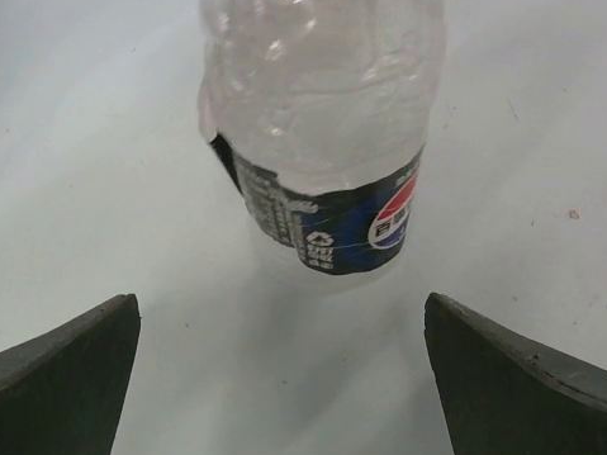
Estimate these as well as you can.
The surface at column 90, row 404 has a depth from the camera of 4.3 inches.
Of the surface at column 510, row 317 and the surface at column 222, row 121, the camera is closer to the surface at column 222, row 121.
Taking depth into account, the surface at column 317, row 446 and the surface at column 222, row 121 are 4.5 inches apart.
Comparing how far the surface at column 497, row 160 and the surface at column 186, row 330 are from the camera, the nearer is the surface at column 186, row 330.
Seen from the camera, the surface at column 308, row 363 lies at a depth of 7.1 inches.
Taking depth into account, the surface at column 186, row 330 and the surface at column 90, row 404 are 3.1 inches apart.
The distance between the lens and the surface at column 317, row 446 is 6.6 inches.
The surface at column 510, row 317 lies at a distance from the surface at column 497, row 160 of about 2.9 inches.
